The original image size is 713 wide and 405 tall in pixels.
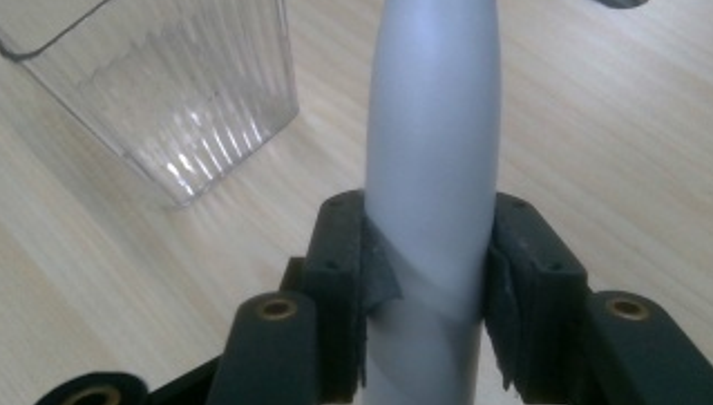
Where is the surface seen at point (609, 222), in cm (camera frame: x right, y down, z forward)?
(11.5, 0.9, 21.7)

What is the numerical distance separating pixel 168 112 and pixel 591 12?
238mm

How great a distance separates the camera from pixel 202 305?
20.7cm

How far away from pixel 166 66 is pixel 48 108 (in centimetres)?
13.6

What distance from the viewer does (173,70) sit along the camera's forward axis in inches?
6.41

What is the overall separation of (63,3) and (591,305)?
25.4cm

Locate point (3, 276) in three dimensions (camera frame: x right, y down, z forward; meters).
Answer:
(-0.153, 0.032, 0.216)

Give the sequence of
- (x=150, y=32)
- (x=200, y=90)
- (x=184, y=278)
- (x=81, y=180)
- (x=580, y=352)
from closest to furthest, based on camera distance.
(x=580, y=352) < (x=150, y=32) < (x=200, y=90) < (x=184, y=278) < (x=81, y=180)

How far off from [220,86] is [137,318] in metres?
0.102

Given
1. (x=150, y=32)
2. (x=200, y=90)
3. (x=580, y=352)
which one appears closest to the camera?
(x=580, y=352)

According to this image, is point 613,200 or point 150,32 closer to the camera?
point 150,32

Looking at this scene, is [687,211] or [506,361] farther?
[687,211]

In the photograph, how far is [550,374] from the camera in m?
0.075

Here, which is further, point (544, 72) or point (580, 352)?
point (544, 72)

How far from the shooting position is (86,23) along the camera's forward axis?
0.425ft

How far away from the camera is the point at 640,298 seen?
0.070 m

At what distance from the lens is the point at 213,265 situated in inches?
8.44

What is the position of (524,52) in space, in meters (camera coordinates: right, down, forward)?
(0.092, -0.082, 0.261)

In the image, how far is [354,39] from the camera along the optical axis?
268 millimetres

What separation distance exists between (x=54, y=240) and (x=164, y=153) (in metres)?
0.078

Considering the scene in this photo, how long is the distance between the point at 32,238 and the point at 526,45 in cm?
26.3

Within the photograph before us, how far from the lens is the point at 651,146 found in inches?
9.20

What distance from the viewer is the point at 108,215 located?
22.7cm
